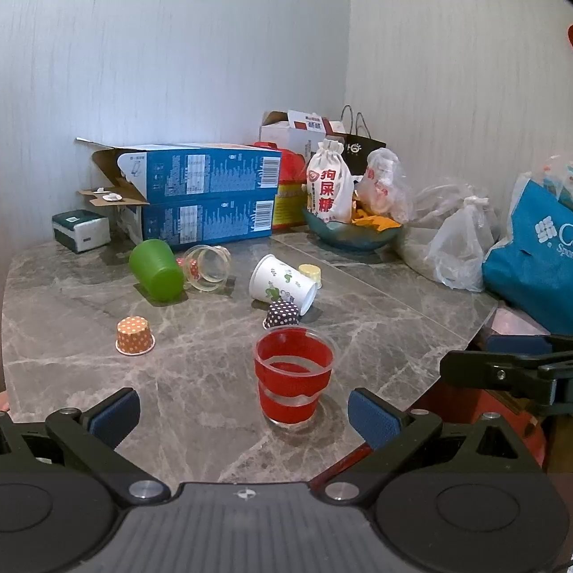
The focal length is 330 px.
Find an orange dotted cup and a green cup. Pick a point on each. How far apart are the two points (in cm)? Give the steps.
Orange dotted cup: at (135, 340), depth ≈ 36.6 cm
Green cup: at (155, 267), depth ≈ 45.4 cm
Offset in the image plane ≈ 9.5 cm
Depth offset = 45.4 − 36.6 = 8.8 cm
Straight-line distance = √(offset in the image plane² + depth offset²) = √(9.5² + 8.8²) = 12.9 cm
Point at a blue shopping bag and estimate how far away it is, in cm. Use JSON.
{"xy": [518, 271], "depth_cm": 49.0}
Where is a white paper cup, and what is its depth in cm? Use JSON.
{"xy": [274, 279], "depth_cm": 44.7}
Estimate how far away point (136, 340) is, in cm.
36.6
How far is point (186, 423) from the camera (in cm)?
29.3
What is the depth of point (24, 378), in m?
0.316
